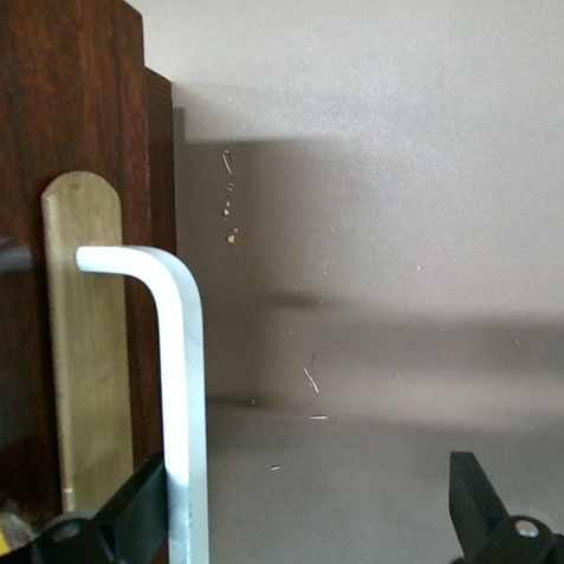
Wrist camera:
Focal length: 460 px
### Which half of the picture would contain the part of the drawer seen at (80, 356), left or right, after a flip that keeps the left and right edges where they are?
left

### If you read the photo like a line of Hebrew text, does the drawer seen at (80, 356) come before or after the middle?
after

